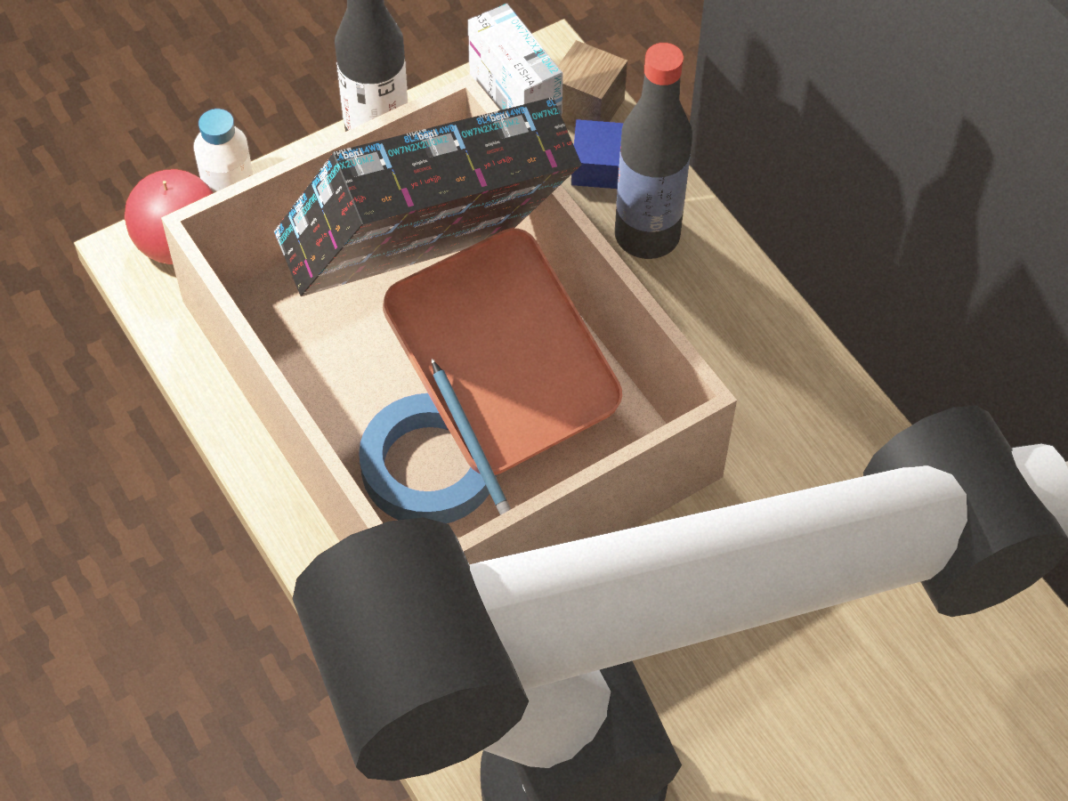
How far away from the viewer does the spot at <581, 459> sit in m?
1.58 meters

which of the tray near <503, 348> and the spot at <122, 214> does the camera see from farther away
The spot at <122, 214>

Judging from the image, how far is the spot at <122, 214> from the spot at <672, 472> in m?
1.59 meters

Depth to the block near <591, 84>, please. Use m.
1.74 meters

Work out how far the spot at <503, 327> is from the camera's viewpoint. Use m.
1.57 meters

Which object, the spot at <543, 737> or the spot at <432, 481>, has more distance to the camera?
The spot at <432, 481>

